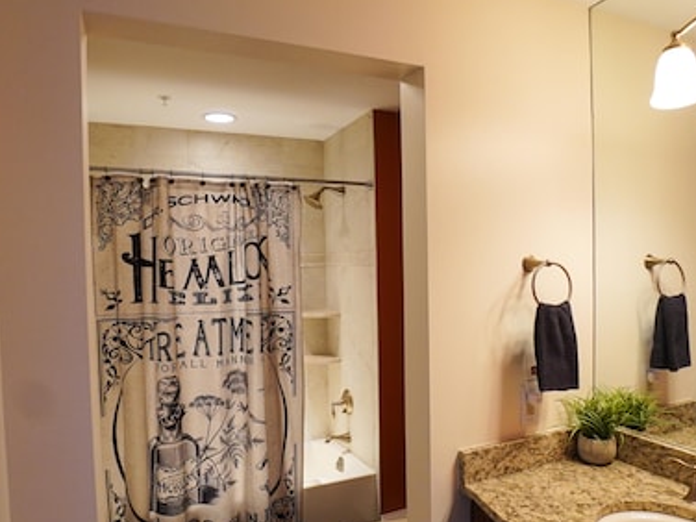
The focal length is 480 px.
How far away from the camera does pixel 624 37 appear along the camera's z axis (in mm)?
1679

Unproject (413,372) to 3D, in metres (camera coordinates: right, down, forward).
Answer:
(0.22, 0.36, 1.52)

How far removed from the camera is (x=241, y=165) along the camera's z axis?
122 inches

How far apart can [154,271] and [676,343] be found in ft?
7.29

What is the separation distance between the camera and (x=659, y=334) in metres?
1.59

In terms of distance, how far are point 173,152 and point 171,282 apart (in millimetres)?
921

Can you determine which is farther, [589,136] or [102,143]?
[102,143]

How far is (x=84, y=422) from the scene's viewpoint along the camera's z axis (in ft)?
3.65

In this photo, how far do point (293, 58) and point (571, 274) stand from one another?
1134mm

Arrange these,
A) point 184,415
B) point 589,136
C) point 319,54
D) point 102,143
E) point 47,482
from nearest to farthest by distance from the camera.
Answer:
point 47,482 → point 319,54 → point 589,136 → point 184,415 → point 102,143

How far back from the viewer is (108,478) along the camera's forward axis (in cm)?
234

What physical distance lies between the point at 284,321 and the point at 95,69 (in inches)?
54.6

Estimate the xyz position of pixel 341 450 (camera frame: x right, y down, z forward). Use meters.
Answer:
(-0.03, 1.23, 3.06)

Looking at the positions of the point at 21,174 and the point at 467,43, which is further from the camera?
the point at 467,43

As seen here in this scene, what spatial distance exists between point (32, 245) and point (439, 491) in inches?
50.0

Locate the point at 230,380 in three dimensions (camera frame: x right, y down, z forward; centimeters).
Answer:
(-60, 63, 252)

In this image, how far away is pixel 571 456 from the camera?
1.58 metres

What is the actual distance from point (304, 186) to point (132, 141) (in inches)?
39.2

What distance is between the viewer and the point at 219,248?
252 centimetres

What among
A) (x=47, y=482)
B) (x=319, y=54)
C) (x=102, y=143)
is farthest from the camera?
(x=102, y=143)

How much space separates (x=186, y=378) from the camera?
2.44 metres

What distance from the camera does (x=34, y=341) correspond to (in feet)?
3.58

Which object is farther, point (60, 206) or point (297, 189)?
point (297, 189)
